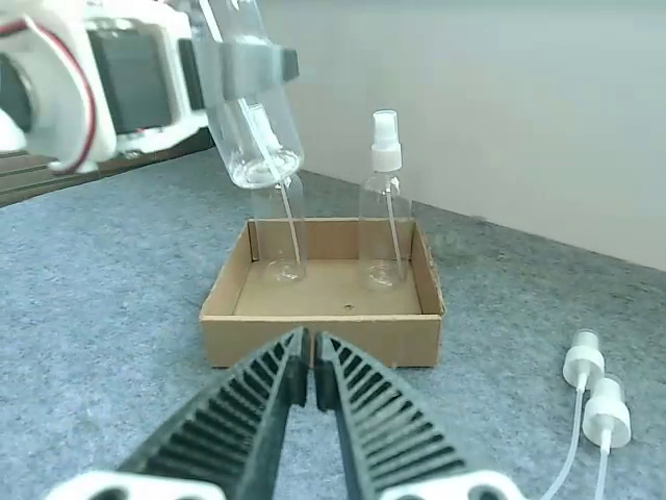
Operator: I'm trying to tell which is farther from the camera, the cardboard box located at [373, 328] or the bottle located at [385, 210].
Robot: the bottle
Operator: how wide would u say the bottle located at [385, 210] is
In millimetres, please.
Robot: approx. 39 mm
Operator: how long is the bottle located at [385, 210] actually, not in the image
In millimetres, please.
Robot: approx. 143 mm
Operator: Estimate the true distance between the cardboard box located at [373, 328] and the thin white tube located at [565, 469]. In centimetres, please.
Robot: approx. 12.4 cm
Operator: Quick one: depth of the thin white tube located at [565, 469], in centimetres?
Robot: approx. 23.2 cm
